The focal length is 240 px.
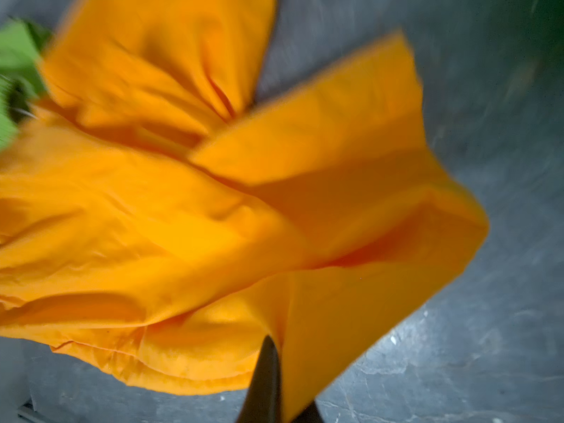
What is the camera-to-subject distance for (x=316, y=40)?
19.6 cm

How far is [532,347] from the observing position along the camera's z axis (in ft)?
0.522

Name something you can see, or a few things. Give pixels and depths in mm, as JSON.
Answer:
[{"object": "orange shorts", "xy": [212, 219], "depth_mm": 189}]

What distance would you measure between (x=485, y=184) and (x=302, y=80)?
0.155m

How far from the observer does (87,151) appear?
0.211 m

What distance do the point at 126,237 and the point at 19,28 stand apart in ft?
1.100

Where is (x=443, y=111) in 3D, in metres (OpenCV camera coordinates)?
(0.113, -0.066, 0.166)

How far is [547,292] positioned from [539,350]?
3.8 centimetres

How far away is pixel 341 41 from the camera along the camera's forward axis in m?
0.189

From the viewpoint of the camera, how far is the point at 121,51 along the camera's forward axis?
22.9cm

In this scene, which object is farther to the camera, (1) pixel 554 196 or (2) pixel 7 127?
(2) pixel 7 127

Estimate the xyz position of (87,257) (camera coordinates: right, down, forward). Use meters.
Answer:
(-0.192, 0.043, 0.234)

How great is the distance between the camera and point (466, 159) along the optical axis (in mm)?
164

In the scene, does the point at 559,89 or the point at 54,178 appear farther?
the point at 54,178

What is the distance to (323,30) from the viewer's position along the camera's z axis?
0.635 feet

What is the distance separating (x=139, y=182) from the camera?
20.4 cm

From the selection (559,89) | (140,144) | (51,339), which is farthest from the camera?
(51,339)

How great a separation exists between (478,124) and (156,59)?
0.275 meters
